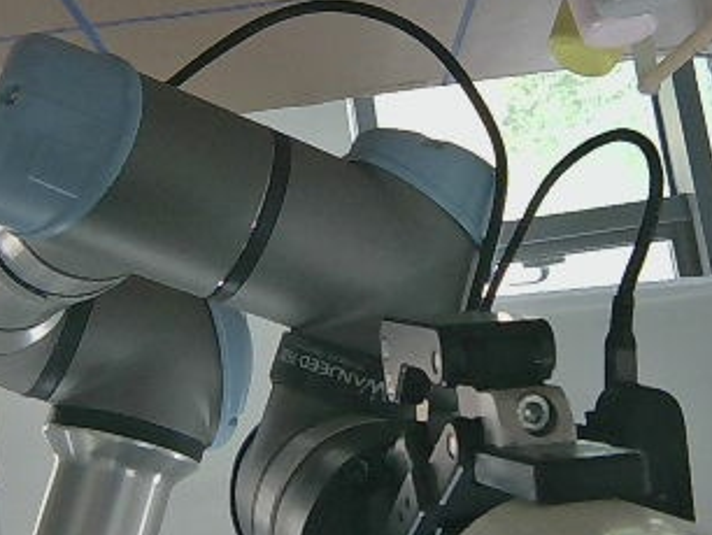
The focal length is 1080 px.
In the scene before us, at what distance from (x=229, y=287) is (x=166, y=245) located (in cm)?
3.3

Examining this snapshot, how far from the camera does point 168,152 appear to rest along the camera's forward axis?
1.384 feet

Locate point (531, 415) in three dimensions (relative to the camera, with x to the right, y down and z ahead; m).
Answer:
(0.046, 0.038, 0.285)

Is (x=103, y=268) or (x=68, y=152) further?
(x=103, y=268)

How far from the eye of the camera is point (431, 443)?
31.4 cm

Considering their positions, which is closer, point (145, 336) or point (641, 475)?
point (641, 475)

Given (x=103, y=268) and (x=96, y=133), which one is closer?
(x=96, y=133)

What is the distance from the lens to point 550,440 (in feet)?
0.925

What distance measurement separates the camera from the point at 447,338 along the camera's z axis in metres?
0.298

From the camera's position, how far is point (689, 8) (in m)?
0.835

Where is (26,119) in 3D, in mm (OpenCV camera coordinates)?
(-123, -55, 402)

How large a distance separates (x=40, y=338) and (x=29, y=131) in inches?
8.93

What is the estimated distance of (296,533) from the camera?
1.237ft

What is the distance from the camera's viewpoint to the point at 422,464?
1.036 feet

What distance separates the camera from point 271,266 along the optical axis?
441 millimetres

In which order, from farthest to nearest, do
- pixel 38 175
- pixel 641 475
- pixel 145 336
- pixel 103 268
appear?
pixel 145 336 → pixel 103 268 → pixel 38 175 → pixel 641 475

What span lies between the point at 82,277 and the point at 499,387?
0.257 metres

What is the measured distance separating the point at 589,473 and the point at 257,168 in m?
0.221

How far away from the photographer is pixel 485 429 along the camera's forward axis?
0.288 meters

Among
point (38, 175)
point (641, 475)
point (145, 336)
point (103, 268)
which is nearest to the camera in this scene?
point (641, 475)

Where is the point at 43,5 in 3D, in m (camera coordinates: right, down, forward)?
(-0.287, -0.240, 0.984)

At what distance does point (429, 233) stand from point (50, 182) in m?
0.160

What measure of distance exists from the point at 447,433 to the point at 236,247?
0.165 meters
